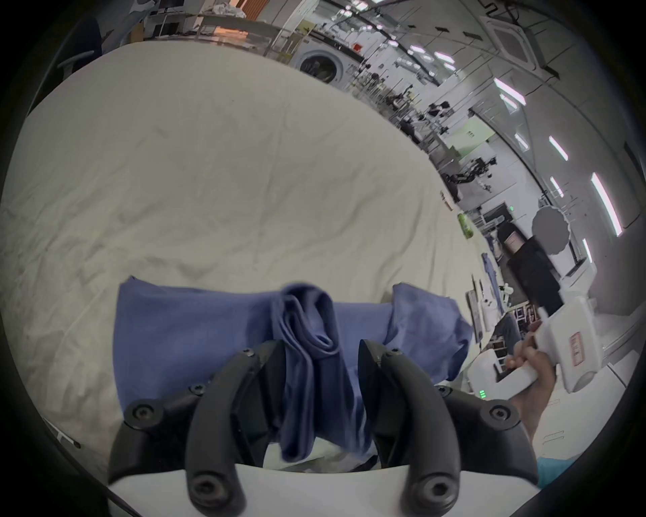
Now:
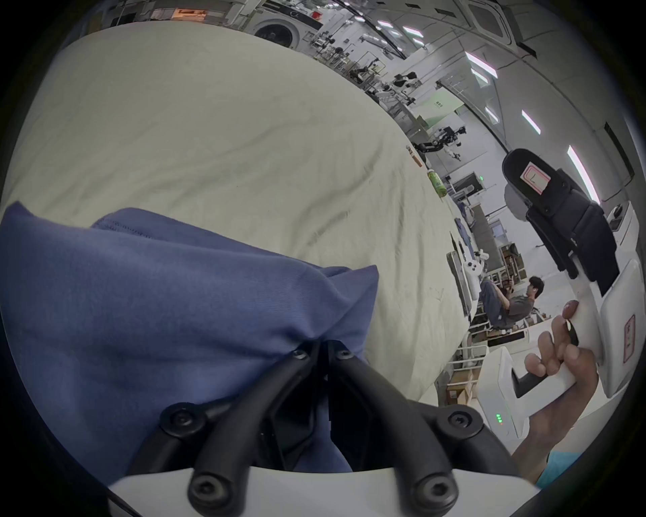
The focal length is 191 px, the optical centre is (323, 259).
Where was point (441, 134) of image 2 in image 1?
[473, 165]
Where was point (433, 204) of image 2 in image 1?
[459, 249]
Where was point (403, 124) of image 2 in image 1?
[437, 153]
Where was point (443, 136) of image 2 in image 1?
[474, 168]
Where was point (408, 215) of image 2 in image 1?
[437, 265]
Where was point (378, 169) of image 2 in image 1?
[419, 230]
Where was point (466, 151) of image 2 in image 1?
[497, 183]
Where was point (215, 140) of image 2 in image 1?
[332, 223]
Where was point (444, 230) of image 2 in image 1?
[466, 272]
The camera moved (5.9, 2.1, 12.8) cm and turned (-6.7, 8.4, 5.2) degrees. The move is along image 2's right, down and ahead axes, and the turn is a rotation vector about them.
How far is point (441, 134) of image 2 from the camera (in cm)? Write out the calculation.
In image 1: (473, 165)
Lens distortion: too large to triangulate
Depth by eye ≈ 303.6 cm
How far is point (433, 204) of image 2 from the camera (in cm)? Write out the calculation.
In image 1: (459, 249)
Lens distortion: too large to triangulate
Depth by eye ≈ 49.7 cm
